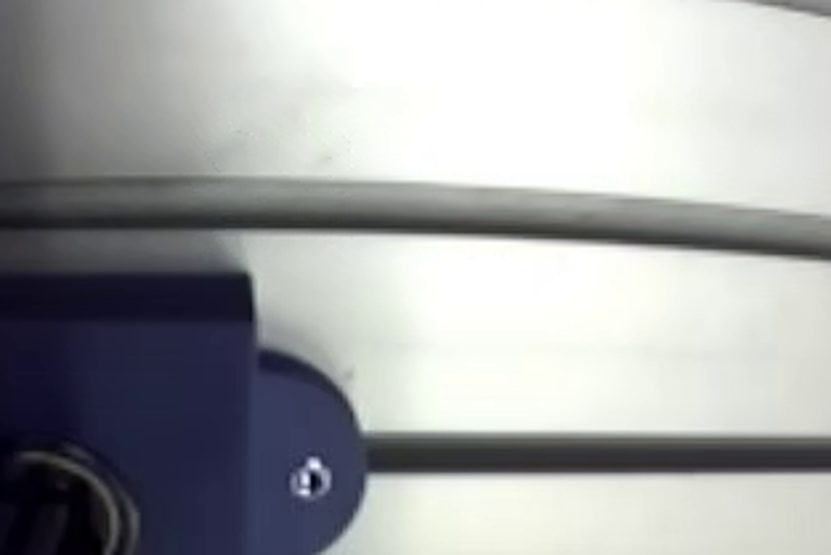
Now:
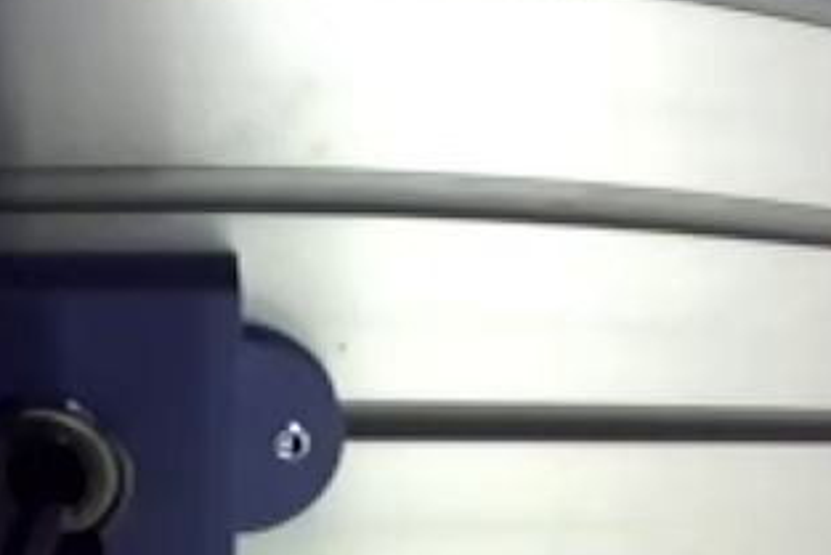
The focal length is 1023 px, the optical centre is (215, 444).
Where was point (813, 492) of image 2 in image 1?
out of view
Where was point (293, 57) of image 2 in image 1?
[298, 58]
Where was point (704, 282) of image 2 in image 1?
[742, 303]
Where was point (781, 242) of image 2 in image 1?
[824, 260]
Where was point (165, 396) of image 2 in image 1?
[158, 435]
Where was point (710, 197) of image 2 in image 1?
[748, 211]
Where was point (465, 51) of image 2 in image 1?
[488, 52]
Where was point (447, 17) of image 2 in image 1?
[467, 14]
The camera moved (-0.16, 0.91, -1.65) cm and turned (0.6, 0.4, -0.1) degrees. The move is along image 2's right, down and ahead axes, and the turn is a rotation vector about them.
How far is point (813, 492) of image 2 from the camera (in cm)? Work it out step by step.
Match in image 1: out of view, so can't triangulate
Depth ≈ 22.8 cm
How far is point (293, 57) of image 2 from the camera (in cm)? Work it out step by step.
Match in image 1: (298, 58)
Lens distortion: too large to triangulate
Depth ≈ 18.3 cm
